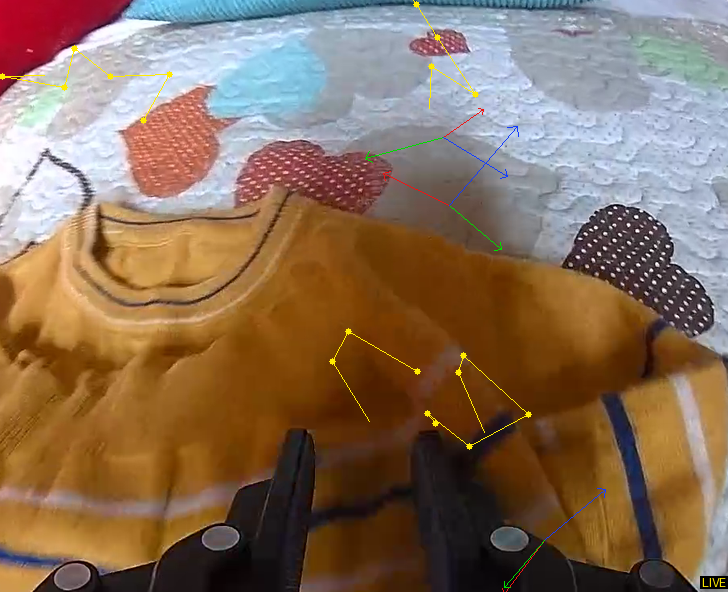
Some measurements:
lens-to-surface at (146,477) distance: 123 millimeters
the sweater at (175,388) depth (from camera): 146 millimeters
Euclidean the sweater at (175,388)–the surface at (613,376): 142 millimeters
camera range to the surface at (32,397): 155 millimeters
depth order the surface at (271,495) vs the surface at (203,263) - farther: the surface at (203,263)
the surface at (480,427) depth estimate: 117 millimeters
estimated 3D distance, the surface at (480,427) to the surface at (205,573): 76 millimeters
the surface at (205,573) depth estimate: 63 millimeters
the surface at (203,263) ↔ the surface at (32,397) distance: 101 millimeters
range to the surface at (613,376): 146 millimeters
